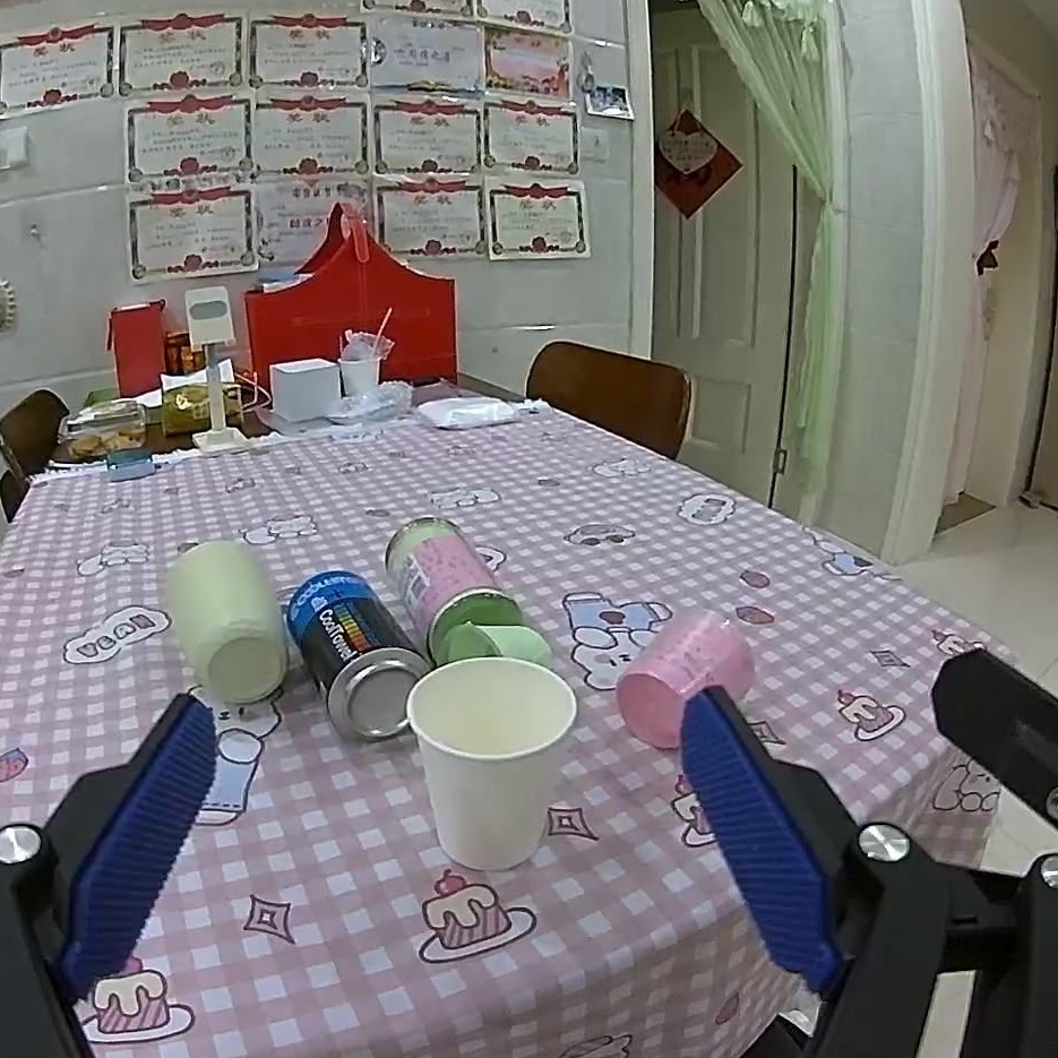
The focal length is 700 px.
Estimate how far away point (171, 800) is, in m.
0.10
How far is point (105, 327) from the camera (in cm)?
130.2
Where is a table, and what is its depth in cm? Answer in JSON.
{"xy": [327, 981], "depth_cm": 24.4}
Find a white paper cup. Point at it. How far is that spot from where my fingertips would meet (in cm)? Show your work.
Where the fingertips would meet: pixel (444, 697), depth ≈ 13.1 cm
White paper cup: pixel (493, 766), depth ≈ 26.8 cm
Ahead = object depth − fingertip depth = 26.8 − 13.1 = 13.7 cm
Right of the fingertips ≈ 2.0 cm
Down from the fingertips ≈ 6.6 cm
Total distance = √(ahead² + right² + down²) = √(13.7² + 2.0² + 6.6²) = 15.3 cm
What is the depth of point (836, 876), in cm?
6.9
